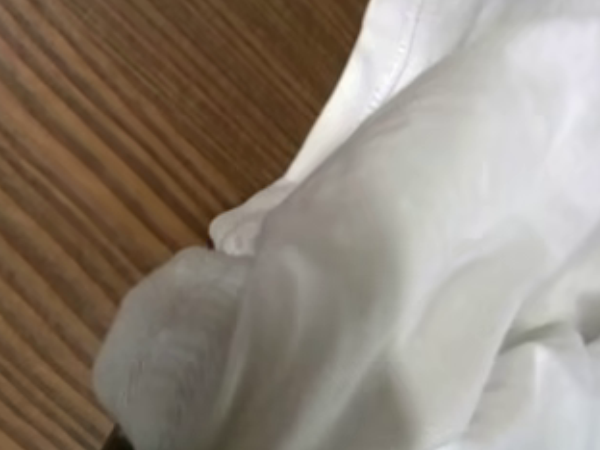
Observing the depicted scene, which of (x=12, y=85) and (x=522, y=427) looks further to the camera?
(x=522, y=427)

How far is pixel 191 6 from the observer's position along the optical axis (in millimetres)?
153

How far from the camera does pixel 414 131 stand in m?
0.17

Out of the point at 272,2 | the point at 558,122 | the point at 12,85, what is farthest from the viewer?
the point at 558,122

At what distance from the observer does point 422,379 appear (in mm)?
175

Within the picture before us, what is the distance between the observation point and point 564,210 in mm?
188

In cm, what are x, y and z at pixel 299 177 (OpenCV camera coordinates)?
(-0.1, -1.3, 17.3)

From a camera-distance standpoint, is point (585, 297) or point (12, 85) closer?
point (12, 85)

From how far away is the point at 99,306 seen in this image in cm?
16.1

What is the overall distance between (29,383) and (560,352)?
0.15 metres

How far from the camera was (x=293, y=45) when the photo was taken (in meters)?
0.17

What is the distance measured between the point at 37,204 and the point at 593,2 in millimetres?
158

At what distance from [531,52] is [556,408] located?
101 mm

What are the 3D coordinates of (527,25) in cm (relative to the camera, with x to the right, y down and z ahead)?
(5.9, -5.3, 18.0)

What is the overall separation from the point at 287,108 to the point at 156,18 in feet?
0.14

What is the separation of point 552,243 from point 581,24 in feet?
0.20

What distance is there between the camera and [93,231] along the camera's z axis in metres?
0.15

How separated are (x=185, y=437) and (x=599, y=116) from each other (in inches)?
6.05

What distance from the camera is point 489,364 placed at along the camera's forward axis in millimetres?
186

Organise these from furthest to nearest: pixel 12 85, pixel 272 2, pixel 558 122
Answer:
1. pixel 558 122
2. pixel 272 2
3. pixel 12 85

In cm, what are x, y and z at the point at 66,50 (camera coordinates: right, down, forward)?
(-5.6, -4.2, 14.3)

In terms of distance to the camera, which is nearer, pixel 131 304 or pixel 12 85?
pixel 12 85

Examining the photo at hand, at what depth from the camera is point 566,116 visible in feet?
0.60
